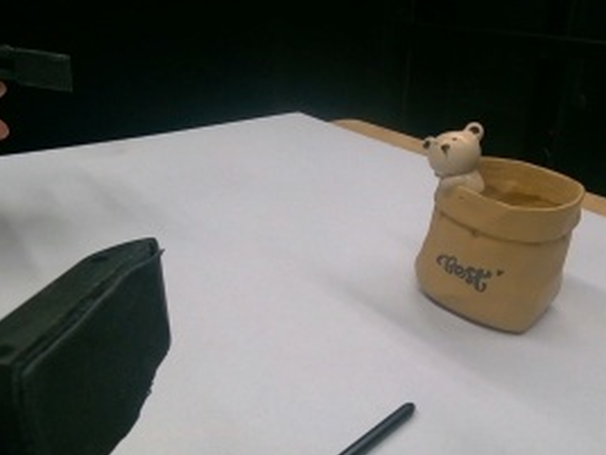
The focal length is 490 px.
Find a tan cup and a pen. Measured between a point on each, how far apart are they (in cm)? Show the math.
Tan cup: pixel (489, 265), depth ≈ 25.7 cm
Pen: pixel (365, 442), depth ≈ 20.0 cm
Offset across the image ≈ 9.4 cm
Depth offset = 25.7 − 20.0 = 5.7 cm
Distance = √(offset across the image² + depth offset²) = √(9.4² + 5.7²) = 11.0 cm
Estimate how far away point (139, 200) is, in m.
0.420
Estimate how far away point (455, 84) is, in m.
1.621
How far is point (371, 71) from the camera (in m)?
1.567
